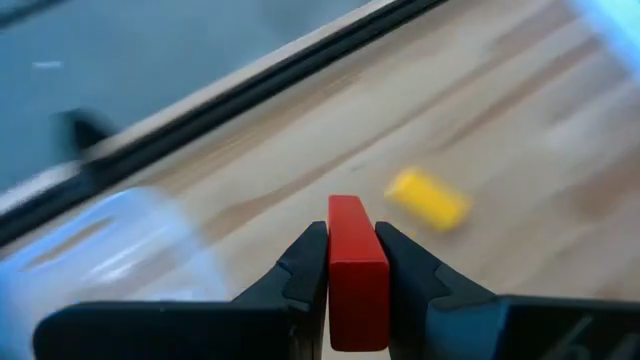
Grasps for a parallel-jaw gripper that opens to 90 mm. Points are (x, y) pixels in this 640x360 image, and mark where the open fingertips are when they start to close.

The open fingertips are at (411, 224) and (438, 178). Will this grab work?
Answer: Yes

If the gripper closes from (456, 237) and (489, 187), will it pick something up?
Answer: No

